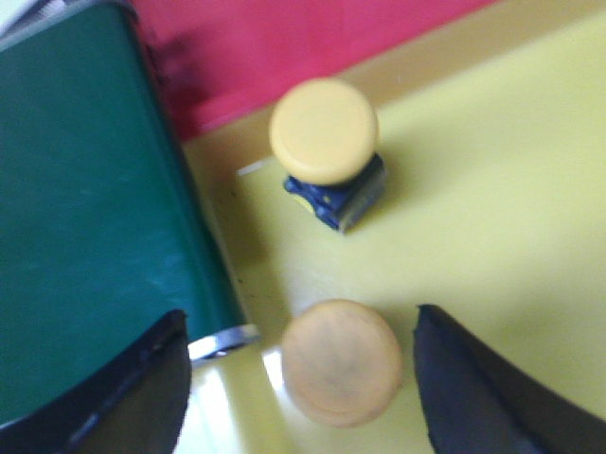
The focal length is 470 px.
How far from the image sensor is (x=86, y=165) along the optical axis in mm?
183

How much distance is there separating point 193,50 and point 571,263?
22.7cm

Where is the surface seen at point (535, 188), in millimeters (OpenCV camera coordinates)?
(111, -13, 222)

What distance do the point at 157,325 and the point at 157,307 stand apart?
0.063 m

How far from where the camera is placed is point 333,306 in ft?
0.482

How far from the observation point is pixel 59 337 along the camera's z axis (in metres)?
0.167

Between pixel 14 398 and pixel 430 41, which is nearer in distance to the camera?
pixel 14 398

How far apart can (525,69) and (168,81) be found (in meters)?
0.192

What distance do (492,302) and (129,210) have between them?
0.161 meters

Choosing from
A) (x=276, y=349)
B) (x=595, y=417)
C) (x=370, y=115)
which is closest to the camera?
(x=595, y=417)

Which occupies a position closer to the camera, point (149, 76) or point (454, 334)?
point (454, 334)

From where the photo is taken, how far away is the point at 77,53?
19.6 cm

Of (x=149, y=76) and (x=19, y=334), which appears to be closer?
(x=19, y=334)

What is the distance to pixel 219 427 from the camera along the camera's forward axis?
18.8cm

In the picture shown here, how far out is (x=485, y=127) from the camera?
234 mm

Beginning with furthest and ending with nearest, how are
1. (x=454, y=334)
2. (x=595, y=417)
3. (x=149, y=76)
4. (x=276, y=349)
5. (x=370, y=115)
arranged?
(x=276, y=349), (x=149, y=76), (x=370, y=115), (x=454, y=334), (x=595, y=417)

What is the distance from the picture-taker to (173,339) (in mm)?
101

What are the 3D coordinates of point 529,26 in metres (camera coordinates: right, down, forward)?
(0.114, -0.094, 0.233)

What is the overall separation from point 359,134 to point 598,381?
149 millimetres

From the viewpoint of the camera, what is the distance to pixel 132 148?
182 millimetres

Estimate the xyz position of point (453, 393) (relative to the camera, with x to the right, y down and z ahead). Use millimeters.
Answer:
(30, 35, 93)

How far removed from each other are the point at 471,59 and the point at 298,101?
11.9cm

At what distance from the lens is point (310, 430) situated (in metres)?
0.210
